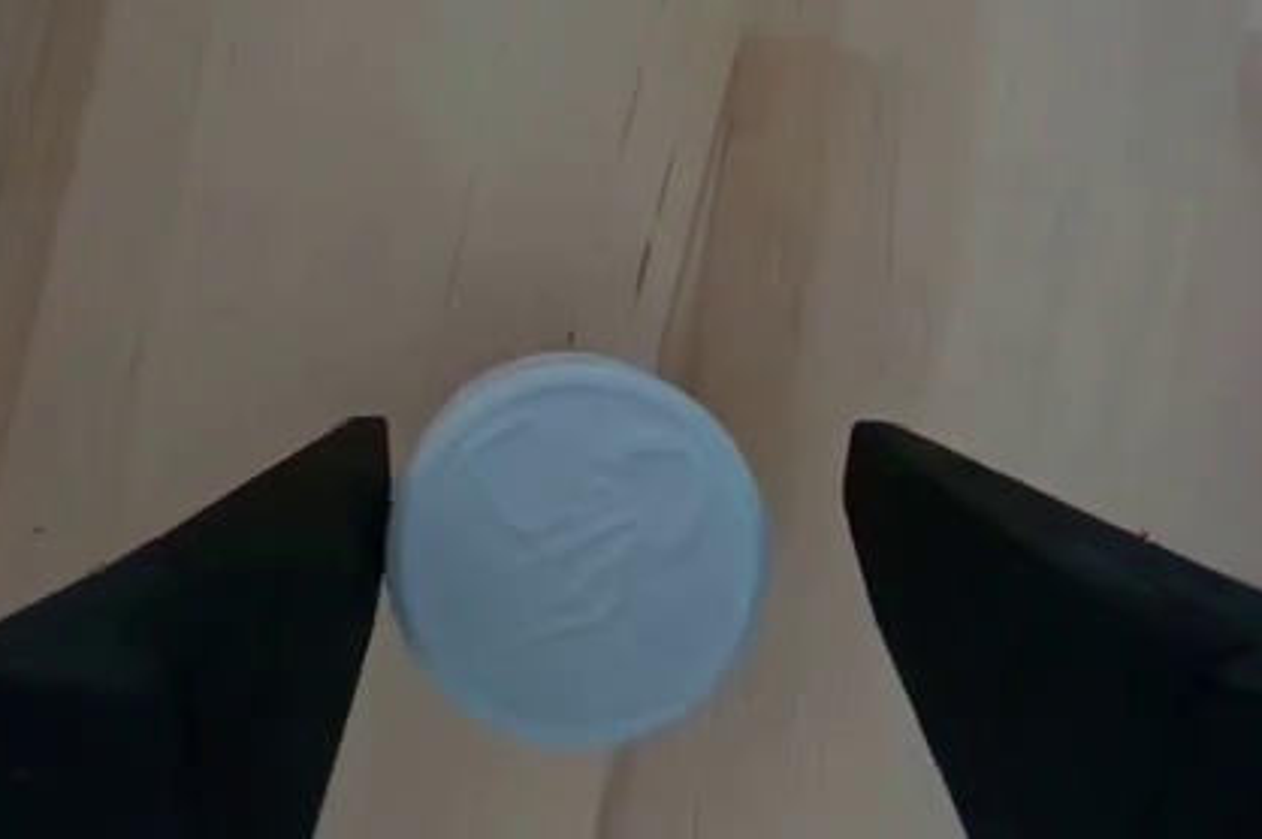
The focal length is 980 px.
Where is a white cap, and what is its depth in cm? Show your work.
Location: (578, 544)
Edge pixels: (576, 354), (576, 746)
Size in the image = 746 - 354 = 392 px
Physical size ≈ 3.9 cm
Distance = focal length * physical size / size in the image = 980 * 3.9 / 392 = 9.8 cm
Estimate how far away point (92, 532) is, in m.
0.17
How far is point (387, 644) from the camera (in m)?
0.17
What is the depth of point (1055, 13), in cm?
17.9
